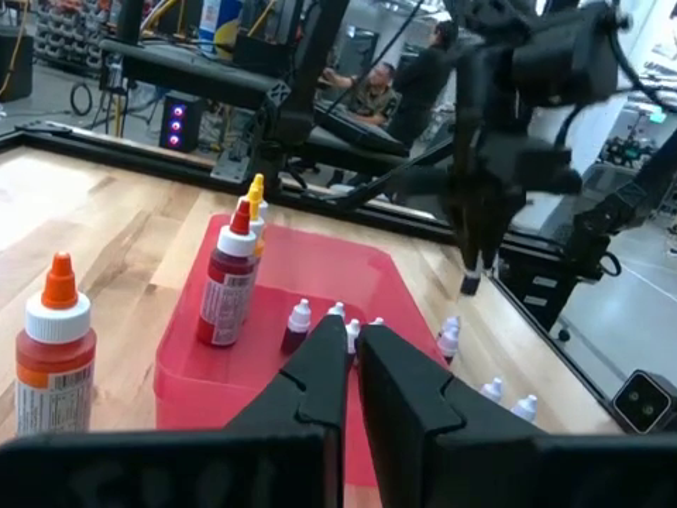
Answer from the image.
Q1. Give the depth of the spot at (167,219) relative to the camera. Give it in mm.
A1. About 580 mm.

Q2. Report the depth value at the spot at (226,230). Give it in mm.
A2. I'd estimate 345 mm.

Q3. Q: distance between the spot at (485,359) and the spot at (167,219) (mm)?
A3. Approximately 422 mm.

